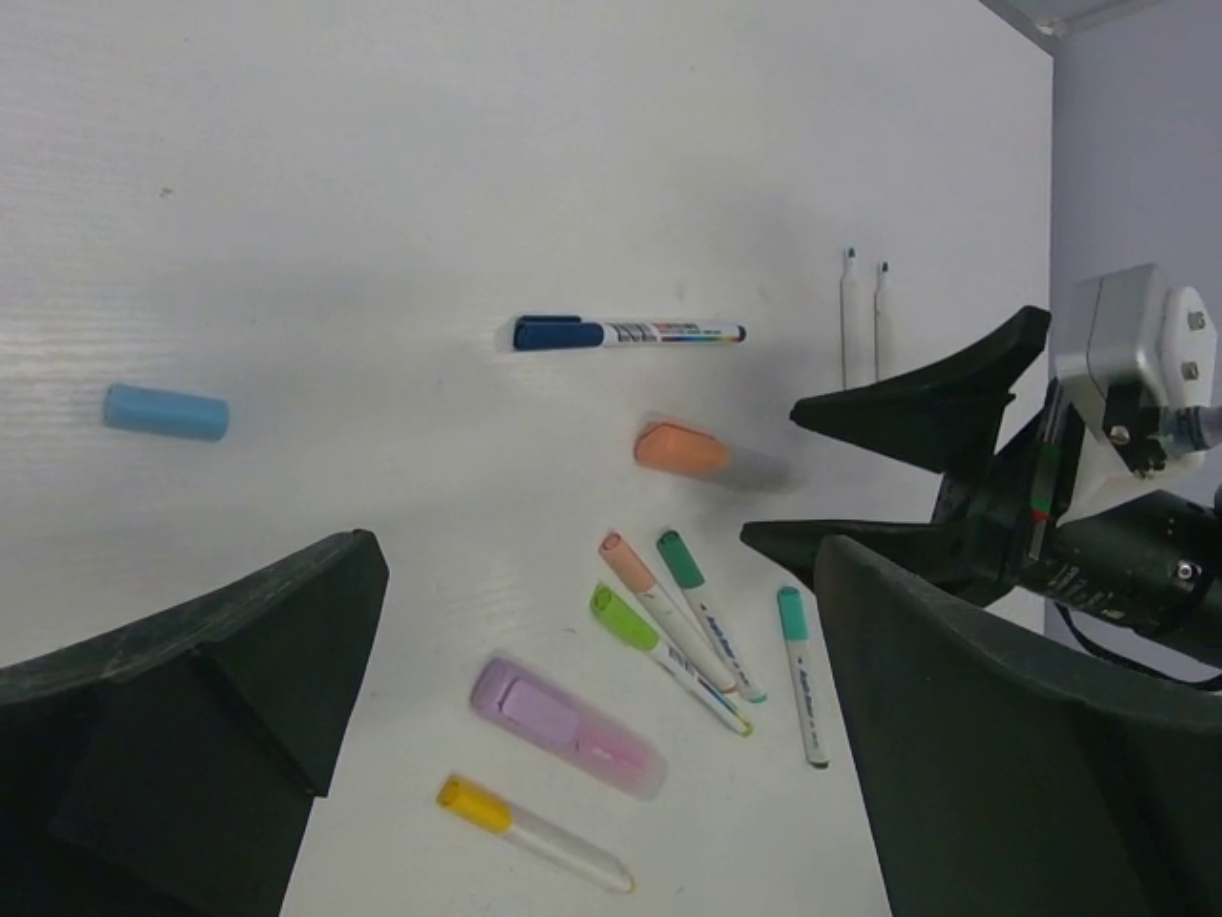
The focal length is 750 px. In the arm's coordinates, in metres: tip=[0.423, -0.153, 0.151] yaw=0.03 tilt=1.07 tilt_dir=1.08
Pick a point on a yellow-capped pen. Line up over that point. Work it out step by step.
Yellow-capped pen: pixel (461, 797)
Going straight down, the gripper lands at: (330, 503)
Offset right in the picture ≈ 0.049 m
Offset up in the picture ≈ -0.116 m
Picture right, in the arm's axes = (cos(yaw), sin(yaw)) = (cos(0.03), sin(0.03)) = (1.000, 0.030)
Picture up, in the arm's axes = (-sin(yaw), cos(yaw)) = (-0.030, 1.000)
Move = offset right * picture right + offset up * picture up = 0.049 * (1.000, 0.030) + (-0.116) * (-0.030, 1.000) = (0.052, -0.115) m
New position = tip + move = (0.423, -0.153) + (0.052, -0.115) = (0.475, -0.268) m
Distance to move = sqrt(0.052^2 + (-0.115)^2) = 0.126 m
Already lined up (within 0.02 m)? 0.126 >= 0.02, so no
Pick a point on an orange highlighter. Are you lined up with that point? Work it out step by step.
Orange highlighter: pixel (673, 447)
Going straight down, the gripper lands at: (330, 503)
Offset right in the picture ≈ 0.152 m
Offset up in the picture ≈ 0.019 m
Picture right, in the arm's axes = (cos(yaw), sin(yaw)) = (cos(0.03), sin(0.03)) = (1.000, 0.030)
Picture up, in the arm's axes = (-sin(yaw), cos(yaw)) = (-0.030, 1.000)
Move = offset right * picture right + offset up * picture up = 0.152 * (1.000, 0.030) + 0.019 * (-0.030, 1.000) = (0.151, 0.024) m
New position = tip + move = (0.423, -0.153) + (0.151, 0.024) = (0.574, -0.129) m
Distance to move = sqrt(0.151^2 + 0.024^2) = 0.153 m
Lined up (within 0.02 m)? 0.153 >= 0.02, so no
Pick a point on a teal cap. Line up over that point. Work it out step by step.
Teal cap: pixel (673, 549)
Going straight down, the gripper lands at: (330, 503)
Offset right in the picture ≈ 0.164 m
Offset up in the picture ≈ -0.029 m
Picture right, in the arm's axes = (cos(yaw), sin(yaw)) = (cos(0.03), sin(0.03)) = (1.000, 0.030)
Picture up, in the arm's axes = (-sin(yaw), cos(yaw)) = (-0.030, 1.000)
Move = offset right * picture right + offset up * picture up = 0.164 * (1.000, 0.030) + (-0.029) * (-0.030, 1.000) = (0.165, -0.024) m
New position = tip + move = (0.423, -0.153) + (0.165, -0.024) = (0.588, -0.177) m
Distance to move = sqrt(0.165^2 + (-0.024)^2) = 0.167 m
Already lined up (within 0.02 m)? 0.167 >= 0.02, so no
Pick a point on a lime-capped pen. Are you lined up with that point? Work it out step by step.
Lime-capped pen: pixel (608, 606)
Going straight down, the gripper lands at: (330, 503)
Offset right in the picture ≈ 0.122 m
Offset up in the picture ≈ -0.051 m
Picture right, in the arm's axes = (cos(yaw), sin(yaw)) = (cos(0.03), sin(0.03)) = (1.000, 0.030)
Picture up, in the arm's axes = (-sin(yaw), cos(yaw)) = (-0.030, 1.000)
Move = offset right * picture right + offset up * picture up = 0.122 * (1.000, 0.030) + (-0.051) * (-0.030, 1.000) = (0.124, -0.047) m
New position = tip + move = (0.423, -0.153) + (0.124, -0.047) = (0.547, -0.200) m
Distance to move = sqrt(0.124^2 + (-0.047)^2) = 0.133 m
Lined up (within 0.02 m)? 0.133 >= 0.02, so no
